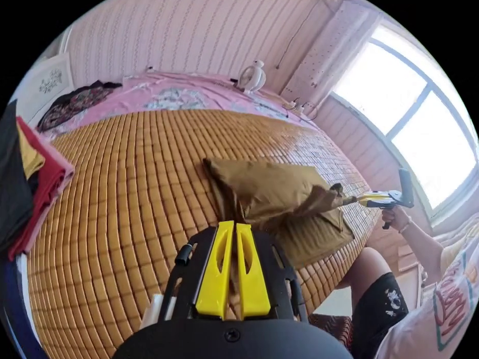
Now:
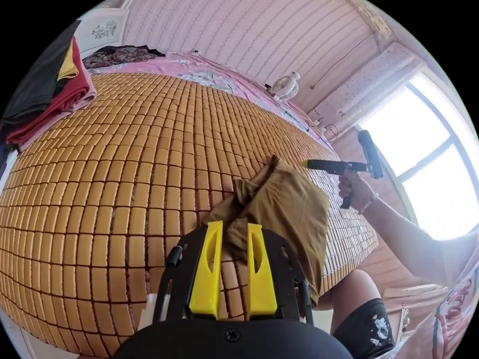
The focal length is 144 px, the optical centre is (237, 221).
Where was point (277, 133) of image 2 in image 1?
[262, 138]
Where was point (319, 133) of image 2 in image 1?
[299, 114]
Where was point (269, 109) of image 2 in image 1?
[245, 110]
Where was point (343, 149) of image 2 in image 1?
[325, 120]
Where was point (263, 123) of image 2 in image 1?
[246, 133]
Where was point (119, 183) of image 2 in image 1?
[151, 264]
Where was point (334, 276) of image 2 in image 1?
[345, 264]
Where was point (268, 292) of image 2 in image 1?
moved
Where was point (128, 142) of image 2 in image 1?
[137, 218]
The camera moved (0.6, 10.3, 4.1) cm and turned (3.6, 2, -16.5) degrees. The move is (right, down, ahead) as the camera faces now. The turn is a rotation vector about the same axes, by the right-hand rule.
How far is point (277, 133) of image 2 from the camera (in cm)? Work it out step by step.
Same point in image 1: (262, 138)
Lens distortion: too large to triangulate
Depth by eye ≈ 54.7 cm
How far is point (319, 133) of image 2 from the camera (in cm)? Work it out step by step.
Same point in image 1: (299, 114)
Lens distortion: too large to triangulate
Depth by eye ≈ 111.9 cm
